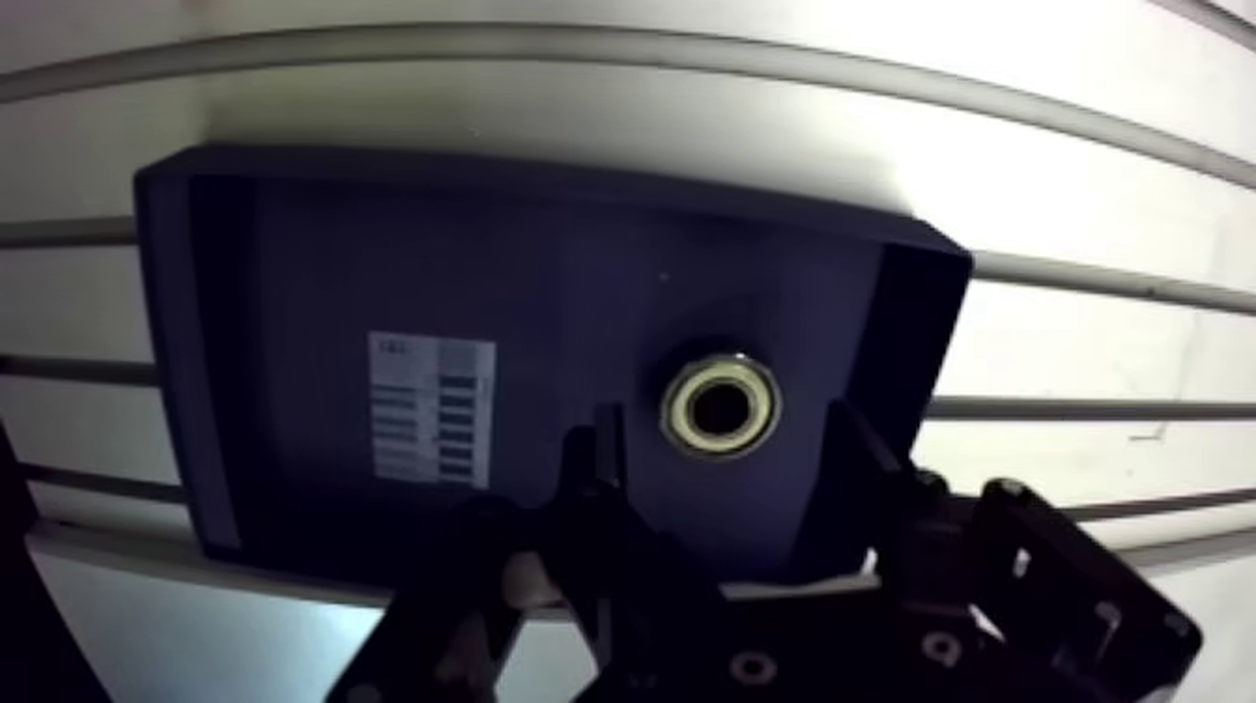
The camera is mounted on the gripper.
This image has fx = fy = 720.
the white label breadth (millimeters): 36
